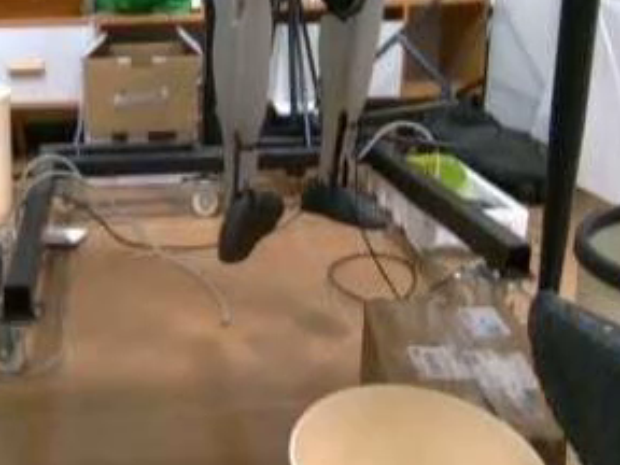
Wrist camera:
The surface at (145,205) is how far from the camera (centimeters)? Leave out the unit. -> 193.3
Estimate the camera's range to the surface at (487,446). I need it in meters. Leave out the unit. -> 0.709
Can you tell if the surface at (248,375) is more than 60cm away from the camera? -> yes
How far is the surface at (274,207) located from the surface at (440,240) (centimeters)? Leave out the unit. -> 66.5
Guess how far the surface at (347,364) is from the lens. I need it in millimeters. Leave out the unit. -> 1344
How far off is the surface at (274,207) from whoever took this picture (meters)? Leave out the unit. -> 1.227
